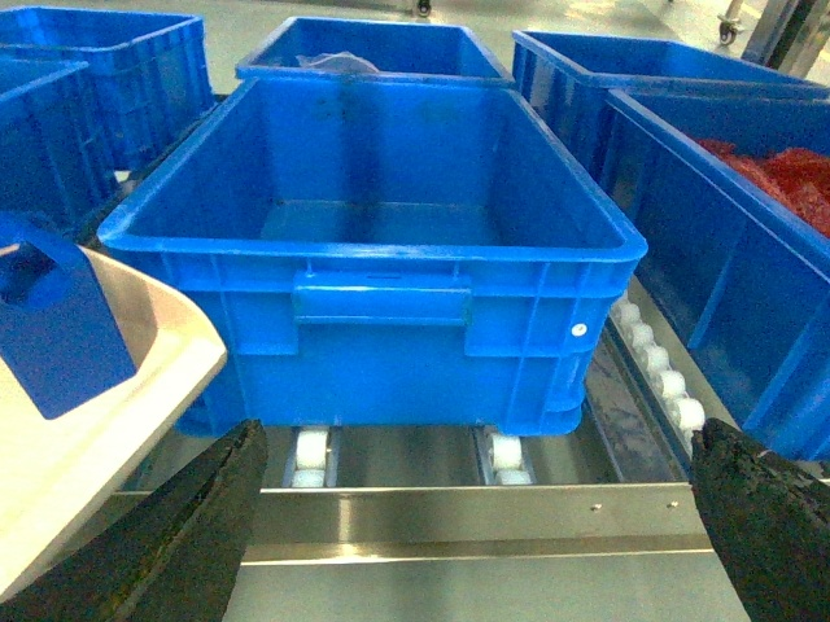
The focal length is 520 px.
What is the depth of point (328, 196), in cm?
69.9
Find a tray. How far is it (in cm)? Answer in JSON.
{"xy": [131, 388], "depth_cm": 27.3}
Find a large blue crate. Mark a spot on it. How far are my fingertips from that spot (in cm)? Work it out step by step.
Where the fingertips would meet: at (468, 438), depth ≈ 10.1 cm
Large blue crate: at (375, 259), depth ≈ 28.6 cm
Forward = object depth - fingertip depth = 28.6 - 10.1 = 18.5 cm
Right of the fingertips ≈ -3.5 cm
Down from the fingertips ≈ -5.7 cm
Straight-line distance = sqrt(forward^2 + right^2 + down^2) = sqrt(18.5^2 + (-3.5)^2 + (-5.7)^2) = 19.7 cm
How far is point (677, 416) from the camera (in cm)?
45.2
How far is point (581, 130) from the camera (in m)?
0.728
